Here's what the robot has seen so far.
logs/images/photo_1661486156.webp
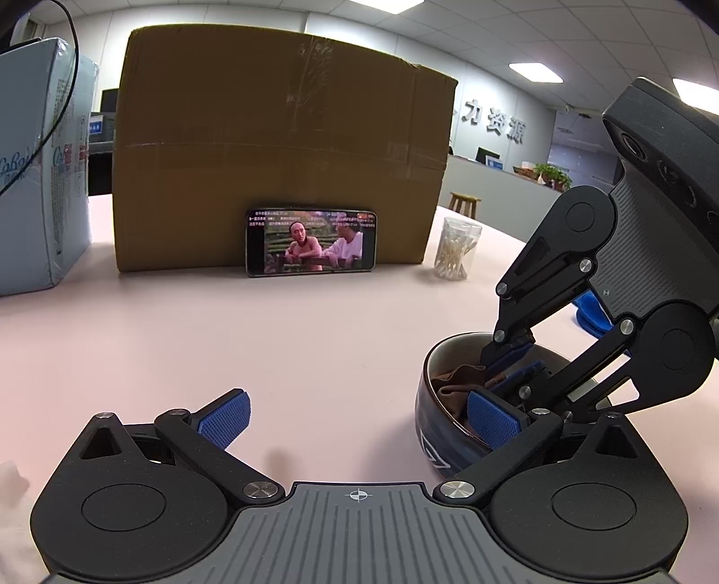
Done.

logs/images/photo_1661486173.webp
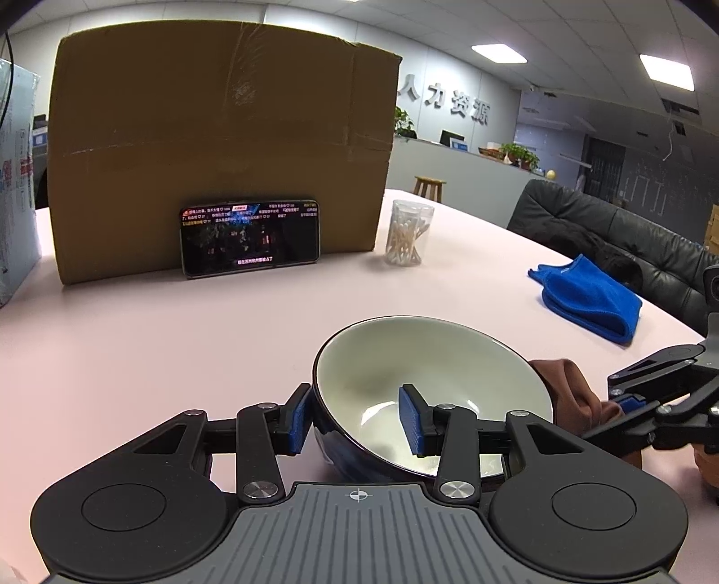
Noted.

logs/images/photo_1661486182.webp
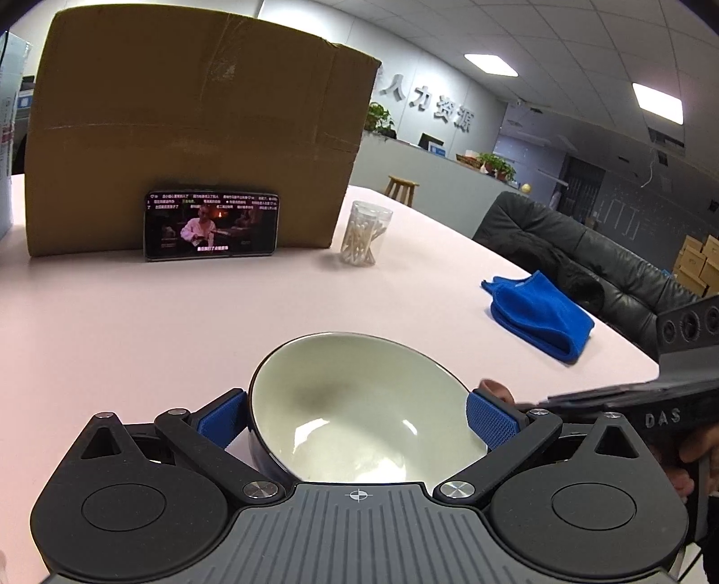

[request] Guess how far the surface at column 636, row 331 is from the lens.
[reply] 123 cm
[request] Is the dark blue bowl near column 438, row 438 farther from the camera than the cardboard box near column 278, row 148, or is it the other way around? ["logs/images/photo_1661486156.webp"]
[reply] the cardboard box
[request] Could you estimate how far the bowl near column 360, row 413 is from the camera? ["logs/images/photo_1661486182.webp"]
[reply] 18 cm
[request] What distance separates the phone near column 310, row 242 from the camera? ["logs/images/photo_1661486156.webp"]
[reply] 38 cm
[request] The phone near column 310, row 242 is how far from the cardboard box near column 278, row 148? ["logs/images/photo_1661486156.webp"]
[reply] 12 cm
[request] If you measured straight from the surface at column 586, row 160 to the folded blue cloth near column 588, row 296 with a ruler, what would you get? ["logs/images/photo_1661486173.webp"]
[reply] 621 cm
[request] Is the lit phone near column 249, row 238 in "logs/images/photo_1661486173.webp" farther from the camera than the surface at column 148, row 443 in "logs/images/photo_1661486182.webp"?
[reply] yes
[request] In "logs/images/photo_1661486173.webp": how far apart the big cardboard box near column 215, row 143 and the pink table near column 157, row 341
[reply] 21 cm
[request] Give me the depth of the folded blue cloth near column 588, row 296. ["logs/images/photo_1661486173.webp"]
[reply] 38 cm
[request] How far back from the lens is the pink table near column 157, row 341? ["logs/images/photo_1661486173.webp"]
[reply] 22 cm
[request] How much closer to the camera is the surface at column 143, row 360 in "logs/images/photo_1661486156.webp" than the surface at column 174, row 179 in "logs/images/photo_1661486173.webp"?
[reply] 9 cm
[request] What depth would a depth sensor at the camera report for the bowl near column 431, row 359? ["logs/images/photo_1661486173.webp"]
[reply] 18 cm
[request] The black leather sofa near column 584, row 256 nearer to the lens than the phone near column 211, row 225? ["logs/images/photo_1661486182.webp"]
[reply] no
